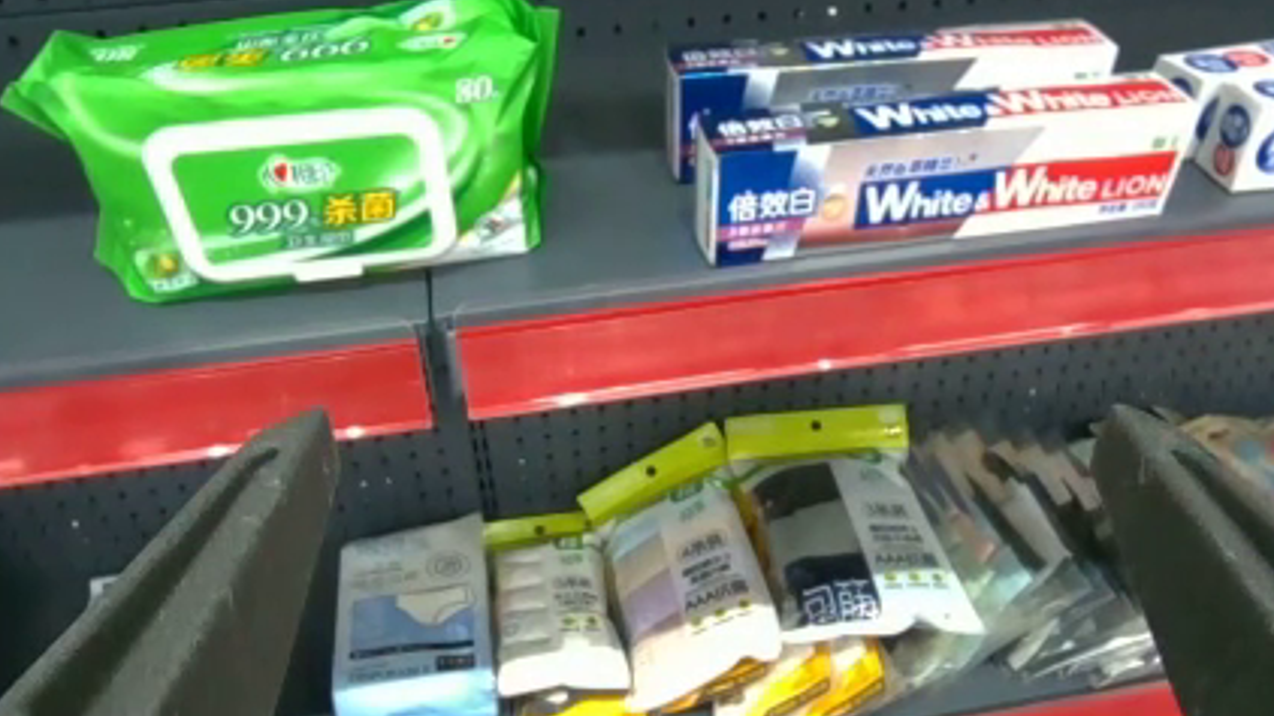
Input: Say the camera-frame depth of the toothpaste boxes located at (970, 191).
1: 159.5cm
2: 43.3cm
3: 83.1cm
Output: 2
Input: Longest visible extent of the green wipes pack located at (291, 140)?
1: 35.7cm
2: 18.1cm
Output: 2
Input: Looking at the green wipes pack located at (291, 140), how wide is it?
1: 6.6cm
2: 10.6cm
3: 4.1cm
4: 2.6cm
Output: 2
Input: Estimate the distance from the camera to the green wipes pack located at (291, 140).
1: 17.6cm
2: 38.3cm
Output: 2
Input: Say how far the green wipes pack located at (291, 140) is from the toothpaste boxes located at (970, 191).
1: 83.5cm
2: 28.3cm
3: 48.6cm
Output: 2
